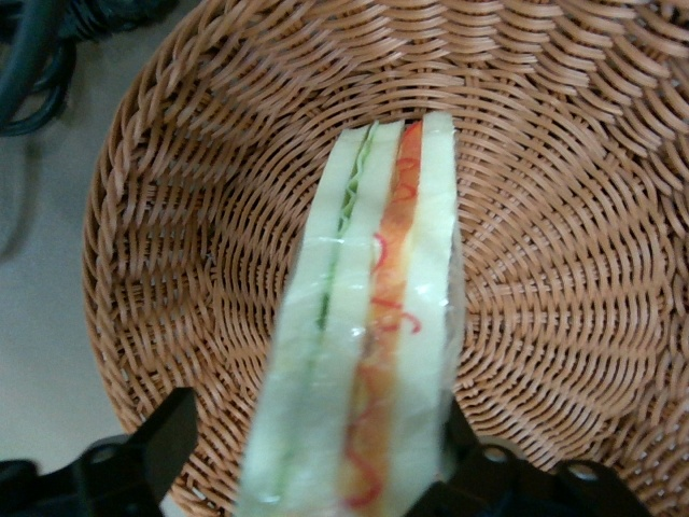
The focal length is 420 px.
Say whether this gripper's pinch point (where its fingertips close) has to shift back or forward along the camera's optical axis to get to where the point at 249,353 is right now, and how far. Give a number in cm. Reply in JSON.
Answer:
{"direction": "forward", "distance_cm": 6.2}

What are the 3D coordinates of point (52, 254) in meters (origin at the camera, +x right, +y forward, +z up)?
(-0.179, 0.252, 0.006)

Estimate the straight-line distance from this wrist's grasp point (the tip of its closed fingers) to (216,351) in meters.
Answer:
0.09

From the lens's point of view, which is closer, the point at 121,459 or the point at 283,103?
the point at 121,459

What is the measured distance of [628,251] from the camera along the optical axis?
17.8 cm

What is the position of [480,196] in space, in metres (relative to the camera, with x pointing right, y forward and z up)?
(0.059, 0.184, 0.030)

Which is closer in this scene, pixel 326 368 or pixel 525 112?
pixel 326 368

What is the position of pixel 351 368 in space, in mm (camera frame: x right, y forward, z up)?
(1, 119, -30)

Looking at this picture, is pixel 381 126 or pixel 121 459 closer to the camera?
pixel 121 459

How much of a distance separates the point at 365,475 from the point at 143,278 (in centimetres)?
14.3

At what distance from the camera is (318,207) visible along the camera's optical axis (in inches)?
6.05

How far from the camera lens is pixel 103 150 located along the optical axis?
16.8cm

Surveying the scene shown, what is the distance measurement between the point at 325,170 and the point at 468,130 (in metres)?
0.07

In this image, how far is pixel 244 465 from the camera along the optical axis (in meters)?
0.12

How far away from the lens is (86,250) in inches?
7.14

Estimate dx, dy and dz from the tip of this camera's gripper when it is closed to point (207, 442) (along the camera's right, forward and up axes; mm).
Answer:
(-62, 55, -41)

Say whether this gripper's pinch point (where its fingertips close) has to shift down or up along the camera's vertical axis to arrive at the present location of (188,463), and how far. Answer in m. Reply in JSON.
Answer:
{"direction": "down", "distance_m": 0.049}

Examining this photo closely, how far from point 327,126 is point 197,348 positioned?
134 millimetres

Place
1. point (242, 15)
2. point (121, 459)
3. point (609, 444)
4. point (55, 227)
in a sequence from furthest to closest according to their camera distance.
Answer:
1. point (55, 227)
2. point (609, 444)
3. point (242, 15)
4. point (121, 459)

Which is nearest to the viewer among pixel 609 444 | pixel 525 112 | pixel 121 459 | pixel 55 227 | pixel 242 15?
pixel 121 459

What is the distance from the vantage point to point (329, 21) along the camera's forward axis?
15.6cm

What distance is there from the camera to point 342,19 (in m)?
0.16

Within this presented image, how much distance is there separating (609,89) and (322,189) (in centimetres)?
11.2

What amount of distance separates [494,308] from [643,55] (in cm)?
11.0

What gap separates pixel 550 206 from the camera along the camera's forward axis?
178 mm

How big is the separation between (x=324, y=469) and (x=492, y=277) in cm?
12.0

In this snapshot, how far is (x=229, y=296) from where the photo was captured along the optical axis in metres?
0.22
